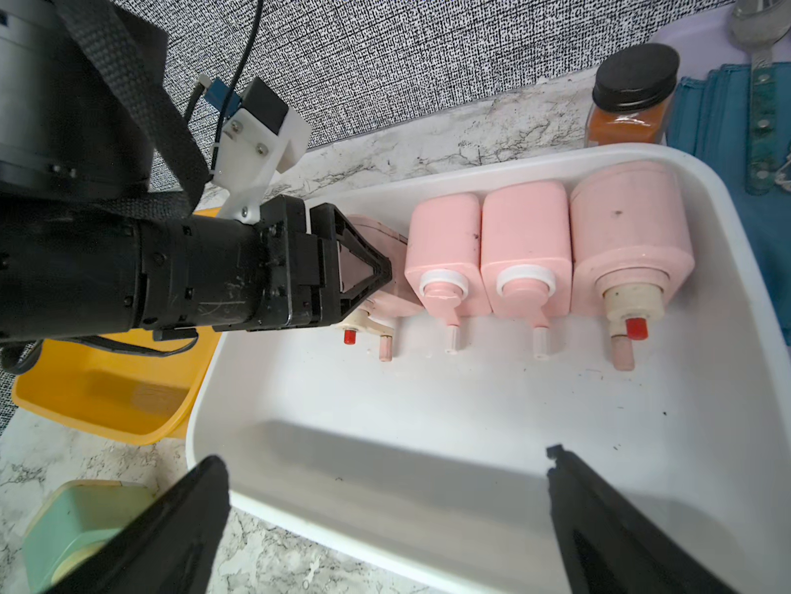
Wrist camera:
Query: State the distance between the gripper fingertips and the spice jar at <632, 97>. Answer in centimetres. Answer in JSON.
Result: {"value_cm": 24.5}
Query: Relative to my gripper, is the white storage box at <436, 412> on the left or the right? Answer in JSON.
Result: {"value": "right"}
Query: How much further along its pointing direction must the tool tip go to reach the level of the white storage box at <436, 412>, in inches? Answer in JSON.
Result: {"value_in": 5.3}
